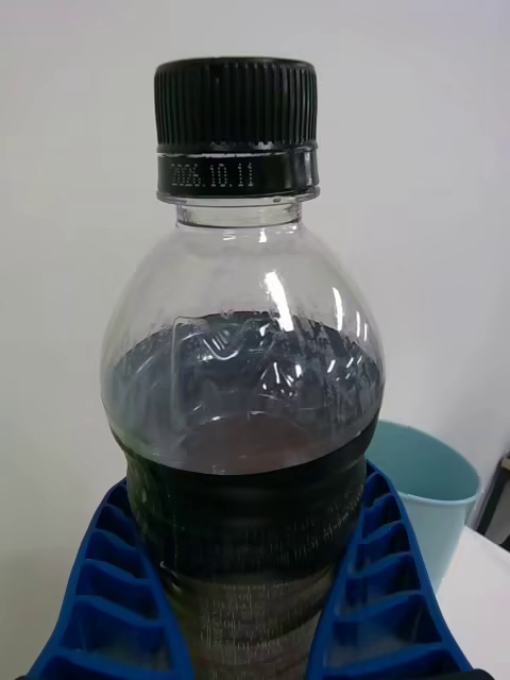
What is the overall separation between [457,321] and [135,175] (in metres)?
0.597

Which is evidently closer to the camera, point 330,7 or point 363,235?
point 330,7

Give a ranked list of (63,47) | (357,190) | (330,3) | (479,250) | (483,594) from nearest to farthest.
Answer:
(63,47)
(330,3)
(357,190)
(483,594)
(479,250)

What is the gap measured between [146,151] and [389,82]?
273mm

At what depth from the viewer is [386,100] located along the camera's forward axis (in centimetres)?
40.4

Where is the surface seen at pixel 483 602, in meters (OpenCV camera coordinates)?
(0.315, 0.357, 0.566)

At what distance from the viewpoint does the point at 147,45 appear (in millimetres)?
248

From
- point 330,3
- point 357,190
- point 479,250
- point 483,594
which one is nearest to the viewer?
point 330,3

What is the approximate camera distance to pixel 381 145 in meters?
0.420

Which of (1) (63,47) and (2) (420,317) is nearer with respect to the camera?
(1) (63,47)

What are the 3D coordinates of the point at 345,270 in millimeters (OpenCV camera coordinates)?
(98, -76, 441)

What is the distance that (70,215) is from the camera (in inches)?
9.78

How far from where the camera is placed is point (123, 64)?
24.3 centimetres

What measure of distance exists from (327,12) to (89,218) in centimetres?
25.4

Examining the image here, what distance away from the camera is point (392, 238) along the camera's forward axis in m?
0.483

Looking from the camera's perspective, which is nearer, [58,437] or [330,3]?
[58,437]

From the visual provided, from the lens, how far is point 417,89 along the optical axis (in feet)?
1.409

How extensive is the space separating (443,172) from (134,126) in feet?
1.340

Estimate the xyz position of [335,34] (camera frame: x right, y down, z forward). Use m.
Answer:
(0.067, -0.251, 0.338)

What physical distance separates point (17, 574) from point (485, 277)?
753mm

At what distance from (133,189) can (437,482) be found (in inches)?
17.85

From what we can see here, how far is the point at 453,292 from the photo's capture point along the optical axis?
640 millimetres

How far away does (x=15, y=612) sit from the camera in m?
0.315
